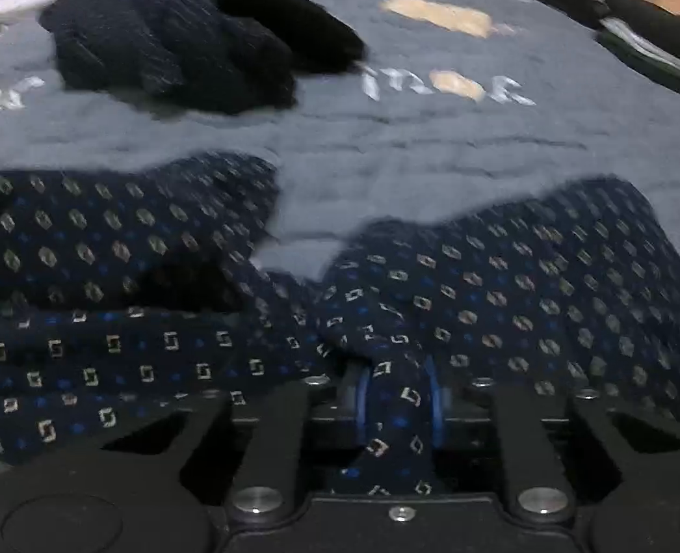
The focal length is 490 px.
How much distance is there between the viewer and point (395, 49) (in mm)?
555

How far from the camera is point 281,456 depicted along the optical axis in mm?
74

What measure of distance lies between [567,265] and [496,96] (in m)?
0.359

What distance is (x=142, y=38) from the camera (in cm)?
33.7

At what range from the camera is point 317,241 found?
28.4 centimetres

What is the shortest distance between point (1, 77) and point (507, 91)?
1.951ft

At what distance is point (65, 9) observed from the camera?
1.248ft

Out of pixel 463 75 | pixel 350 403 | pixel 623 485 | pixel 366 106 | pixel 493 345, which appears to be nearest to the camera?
pixel 623 485

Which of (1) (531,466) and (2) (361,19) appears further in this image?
(2) (361,19)

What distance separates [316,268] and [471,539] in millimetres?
221

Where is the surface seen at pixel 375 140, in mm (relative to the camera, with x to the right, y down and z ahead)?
(27, -107, 375)

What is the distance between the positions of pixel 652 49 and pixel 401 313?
2.616 feet

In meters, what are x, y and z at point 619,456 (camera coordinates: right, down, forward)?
(0.042, 0.029, 0.063)

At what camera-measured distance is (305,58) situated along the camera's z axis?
0.442m

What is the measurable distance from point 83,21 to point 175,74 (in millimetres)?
138

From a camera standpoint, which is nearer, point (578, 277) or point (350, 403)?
point (350, 403)

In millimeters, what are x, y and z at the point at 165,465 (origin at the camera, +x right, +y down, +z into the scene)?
(-27, 29, 68)

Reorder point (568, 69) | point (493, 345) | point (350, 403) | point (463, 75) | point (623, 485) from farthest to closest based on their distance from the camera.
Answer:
point (568, 69), point (463, 75), point (493, 345), point (350, 403), point (623, 485)

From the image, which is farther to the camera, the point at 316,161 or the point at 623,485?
the point at 316,161

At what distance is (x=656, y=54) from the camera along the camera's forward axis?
0.627 metres

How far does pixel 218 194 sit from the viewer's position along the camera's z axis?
25.7 centimetres

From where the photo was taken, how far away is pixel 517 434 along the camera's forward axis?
0.075m

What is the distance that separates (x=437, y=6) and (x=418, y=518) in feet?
3.083
